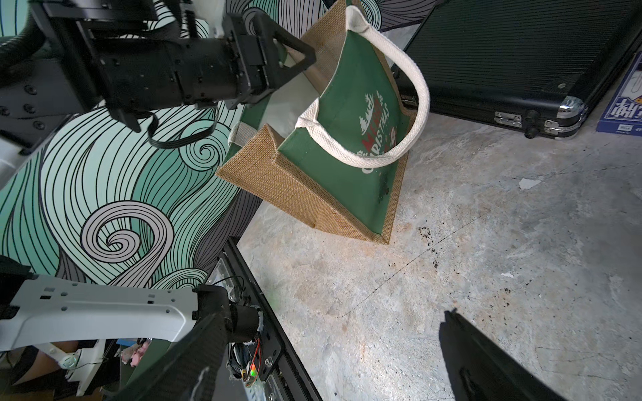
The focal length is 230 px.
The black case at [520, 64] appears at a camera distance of 29.0 cm.
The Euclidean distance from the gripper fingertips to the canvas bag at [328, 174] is 19.7 cm.
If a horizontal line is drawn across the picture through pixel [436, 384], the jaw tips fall above it.
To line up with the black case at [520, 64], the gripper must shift right.
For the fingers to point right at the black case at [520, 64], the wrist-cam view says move up.
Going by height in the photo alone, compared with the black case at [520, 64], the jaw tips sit lower.
